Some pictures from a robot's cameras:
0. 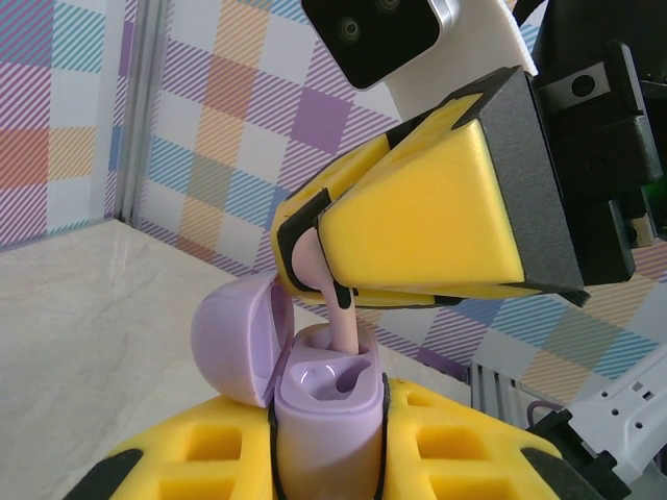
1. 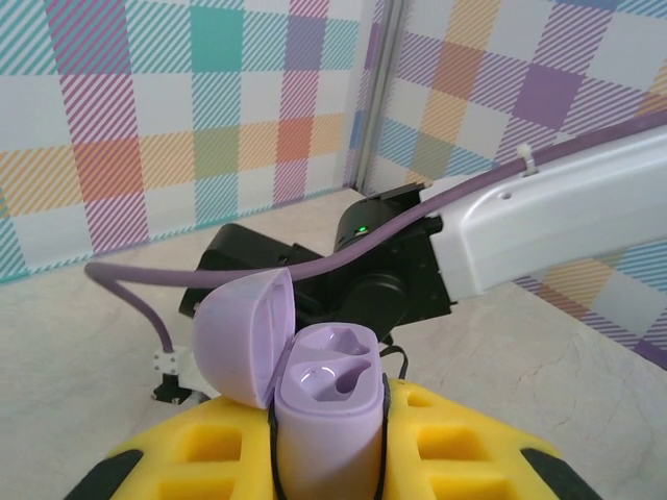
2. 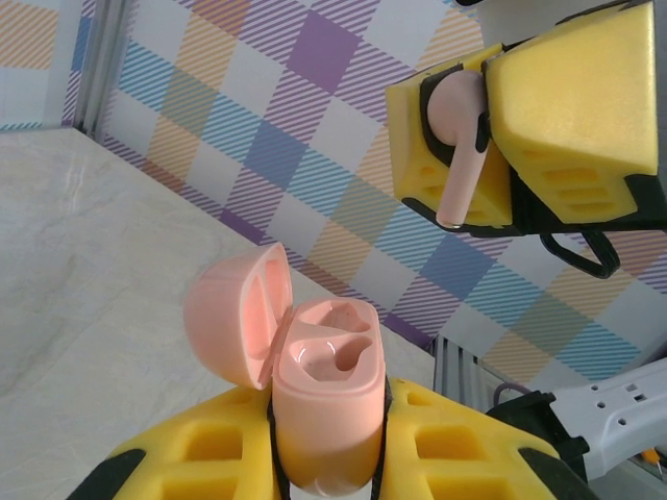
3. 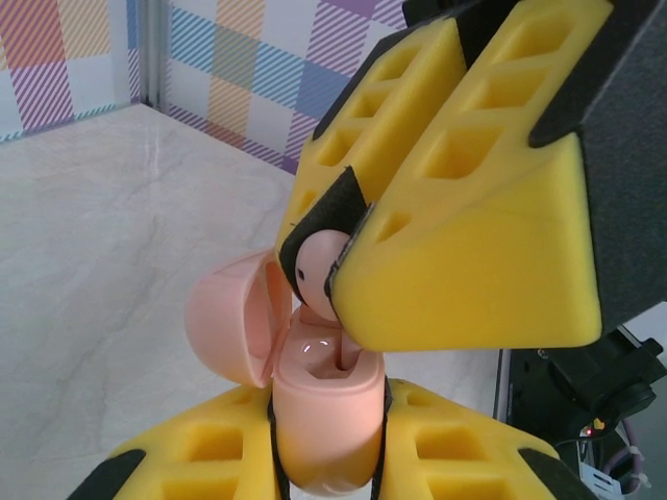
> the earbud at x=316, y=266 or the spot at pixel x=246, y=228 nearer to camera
The earbud at x=316, y=266
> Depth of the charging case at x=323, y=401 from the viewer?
About 0.063 m
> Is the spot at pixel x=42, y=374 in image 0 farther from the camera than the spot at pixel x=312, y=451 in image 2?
Yep
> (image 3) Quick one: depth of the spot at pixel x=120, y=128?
About 0.664 m
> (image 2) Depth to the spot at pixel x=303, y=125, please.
About 0.655 m
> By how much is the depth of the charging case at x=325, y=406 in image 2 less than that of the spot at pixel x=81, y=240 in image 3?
0.396 m
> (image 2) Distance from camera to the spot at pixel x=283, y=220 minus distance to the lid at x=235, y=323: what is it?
About 0.654 m
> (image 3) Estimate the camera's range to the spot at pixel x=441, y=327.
About 0.062 m
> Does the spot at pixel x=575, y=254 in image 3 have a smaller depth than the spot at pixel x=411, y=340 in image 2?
Yep
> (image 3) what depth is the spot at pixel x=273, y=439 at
About 0.069 m
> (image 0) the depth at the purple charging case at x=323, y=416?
About 0.066 m
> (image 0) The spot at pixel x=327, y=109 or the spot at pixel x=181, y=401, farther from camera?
The spot at pixel x=327, y=109
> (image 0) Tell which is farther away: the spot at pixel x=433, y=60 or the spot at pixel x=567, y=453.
The spot at pixel x=567, y=453
